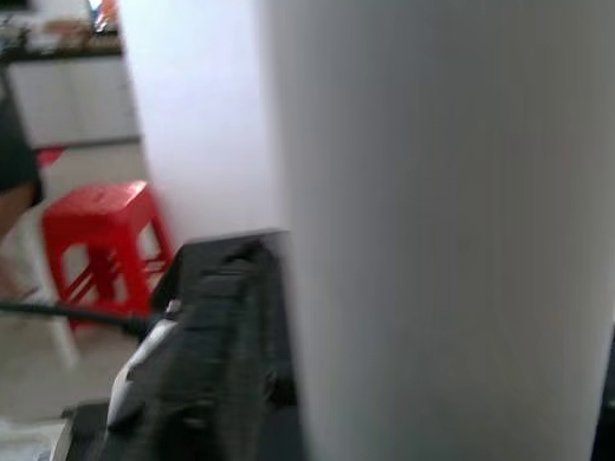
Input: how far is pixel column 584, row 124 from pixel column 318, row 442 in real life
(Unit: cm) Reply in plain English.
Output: The distance of pixel column 318, row 442 from pixel column 584, row 124 is about 5.2 cm.
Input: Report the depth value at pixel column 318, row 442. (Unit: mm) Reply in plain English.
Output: Along the camera's viewing axis, pixel column 318, row 442 is 67 mm out.
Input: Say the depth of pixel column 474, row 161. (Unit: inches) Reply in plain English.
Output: From the viewpoint of this photo, pixel column 474, row 161 is 1.7 in away.
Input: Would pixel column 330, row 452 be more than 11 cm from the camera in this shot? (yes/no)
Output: No
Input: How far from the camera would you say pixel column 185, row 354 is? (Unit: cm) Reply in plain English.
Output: The distance between the lens and pixel column 185, row 354 is 6.7 cm.
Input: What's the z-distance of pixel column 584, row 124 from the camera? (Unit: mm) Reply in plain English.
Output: The z-distance from the camera to pixel column 584, row 124 is 43 mm.
